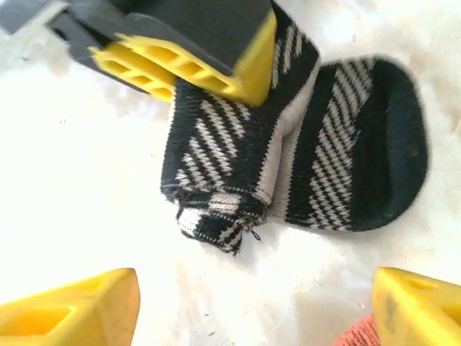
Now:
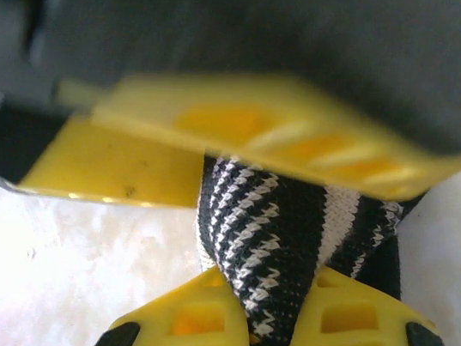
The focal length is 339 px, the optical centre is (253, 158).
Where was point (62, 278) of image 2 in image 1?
[88, 136]
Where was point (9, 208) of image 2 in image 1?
[34, 96]
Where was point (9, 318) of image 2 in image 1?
[41, 171]
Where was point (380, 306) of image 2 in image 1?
on the gripper
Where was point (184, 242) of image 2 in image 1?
hidden
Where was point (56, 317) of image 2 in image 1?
[85, 162]
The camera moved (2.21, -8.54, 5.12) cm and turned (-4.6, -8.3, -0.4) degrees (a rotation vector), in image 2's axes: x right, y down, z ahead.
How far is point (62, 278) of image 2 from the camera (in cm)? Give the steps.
Match in image 1: (88, 136)
Lens distortion: small
Corrected for the turn = (88, 136) rotated by (4.6, 8.3, 0.4) degrees = (144, 110)
Shift in y = 110 − 278 = -168 px
Pixels from centre = 110 − 158 = -48 px
Depth = (focal length × move down − pixels from centre × move ahead) / shift = (339 × (-8.54) − (-48) × 5.12) / (-168) = (-2895.06 − (-245.76)) / (-168) = -2649.3 / (-168) = 15.8 cm
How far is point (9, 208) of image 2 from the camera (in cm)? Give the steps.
Match in image 1: (34, 96)
Lens distortion: small
Corrected for the turn = (34, 96) rotated by (4.6, 8.3, 0.4) degrees = (96, 72)
Shift in y = 72 − 208 = -136 px
Pixels from centre = 72 − 158 = -86 px
Depth = (focal length × move down − pixels from centre × move ahead) / shift = (339 × (-8.54) − (-86) × 5.12) / (-136) = (-2895.06 − (-440.32)) / (-136) = -2454.74 / (-136) = 18.0 cm
